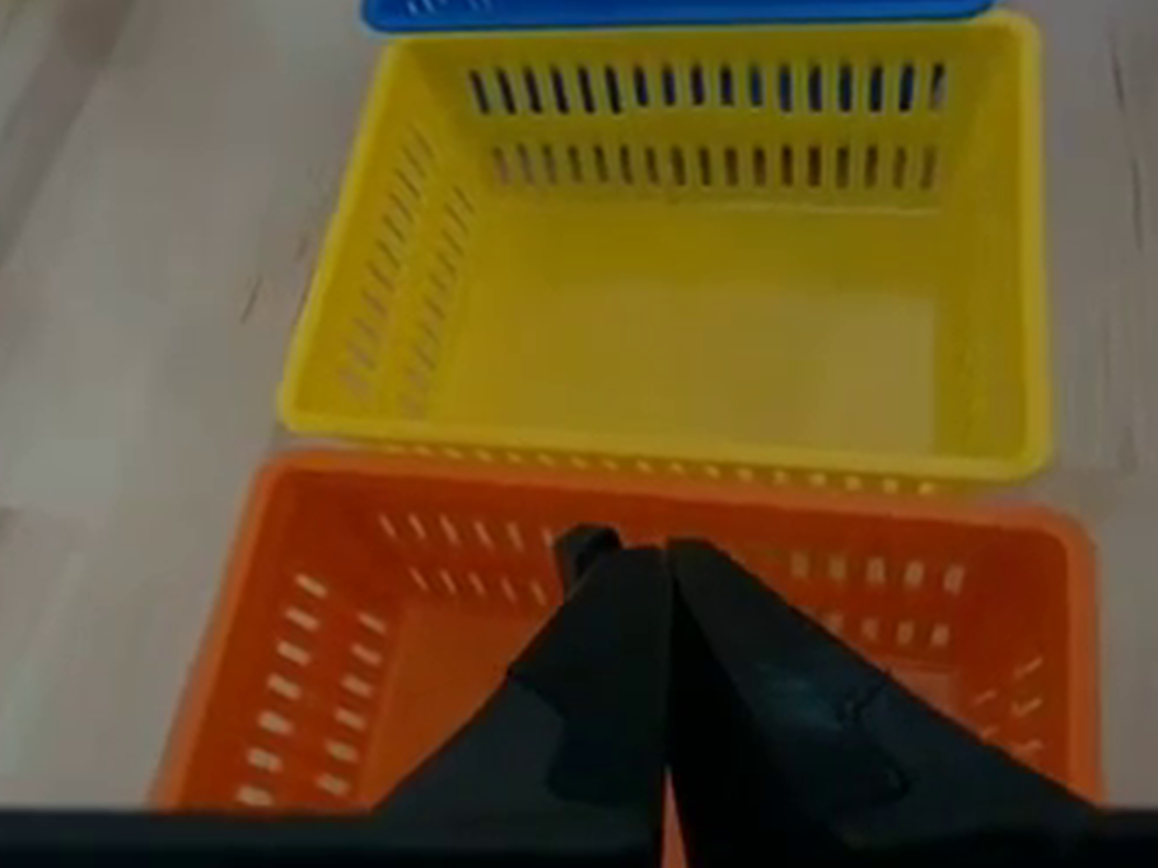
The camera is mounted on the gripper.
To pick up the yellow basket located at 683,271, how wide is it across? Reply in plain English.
To fit around the yellow basket located at 683,271, the fingers should spread 15.1 centimetres.
